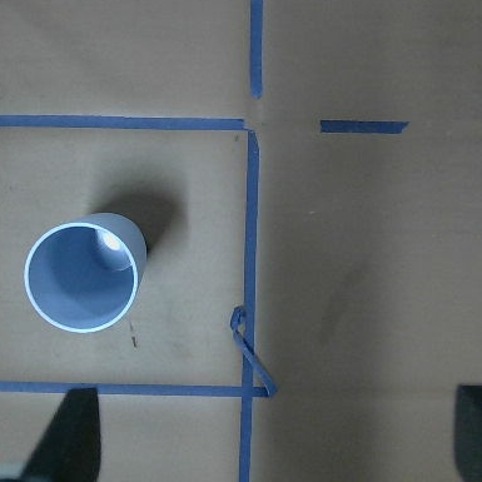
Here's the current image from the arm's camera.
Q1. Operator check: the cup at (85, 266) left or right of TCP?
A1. left

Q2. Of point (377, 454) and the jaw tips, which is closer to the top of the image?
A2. the jaw tips

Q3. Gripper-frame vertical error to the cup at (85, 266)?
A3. 1.9 inches down

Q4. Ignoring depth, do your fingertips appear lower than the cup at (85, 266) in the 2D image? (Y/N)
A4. Y

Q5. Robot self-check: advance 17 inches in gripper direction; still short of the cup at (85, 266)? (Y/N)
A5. N

